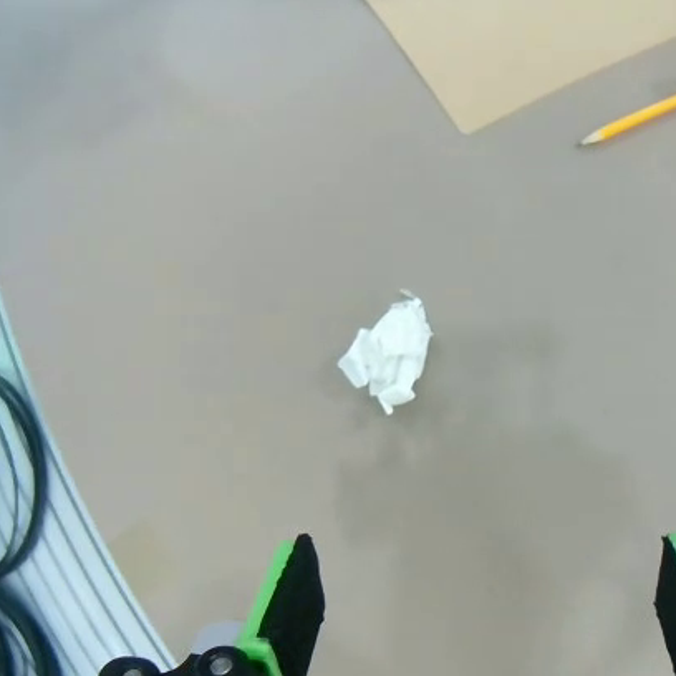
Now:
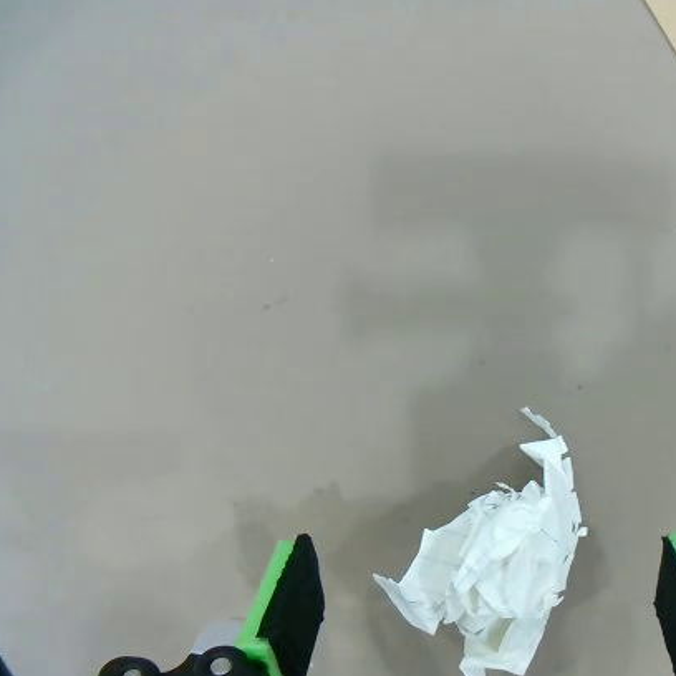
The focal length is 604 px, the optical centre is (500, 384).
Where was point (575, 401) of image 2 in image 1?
[423, 283]
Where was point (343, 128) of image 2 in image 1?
[316, 181]
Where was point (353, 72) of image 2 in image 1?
[318, 157]
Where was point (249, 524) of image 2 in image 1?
[273, 365]
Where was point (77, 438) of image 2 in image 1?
[177, 339]
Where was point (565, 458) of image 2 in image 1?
[421, 307]
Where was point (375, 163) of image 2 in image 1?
[330, 194]
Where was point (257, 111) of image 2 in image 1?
[276, 176]
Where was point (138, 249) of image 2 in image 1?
[218, 241]
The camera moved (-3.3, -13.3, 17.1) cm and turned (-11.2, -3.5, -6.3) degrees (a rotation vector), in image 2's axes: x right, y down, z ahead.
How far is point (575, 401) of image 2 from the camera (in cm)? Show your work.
Same point in image 1: (423, 283)
Lens distortion: small
Without the rotation = (423, 283) rotated by (11.2, 3.5, 6.3) degrees = (476, 151)
Disparity in y = 151 - 401 = -250 px
Pixels from centre = 151 - 384 = -233 px
Depth = (focal length * move down - pixels from centre * move ahead) / disparity = (604 * (-13.3) - (-233) * 17.1) / (-250) = (-8033.2 - (-3984.3)) / (-250) = -4048.9 / (-250) = 16.2 cm
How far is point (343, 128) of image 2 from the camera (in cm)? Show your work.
Same point in image 1: (316, 181)
Lens distortion: too large to triangulate
Depth by eye ≈ 14.8 cm
